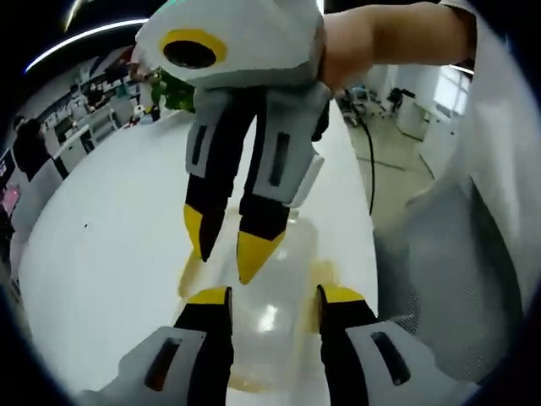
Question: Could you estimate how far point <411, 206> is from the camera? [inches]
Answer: Roughly 8.4 in.

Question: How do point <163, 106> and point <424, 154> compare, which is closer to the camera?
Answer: Point <163, 106>.

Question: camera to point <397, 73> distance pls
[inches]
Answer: Roughly 86.4 in.

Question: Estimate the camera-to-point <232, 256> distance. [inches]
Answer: Roughly 9.1 in.

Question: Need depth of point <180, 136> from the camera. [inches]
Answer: Roughly 19.3 in.

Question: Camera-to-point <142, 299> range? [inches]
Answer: Roughly 6.8 in.

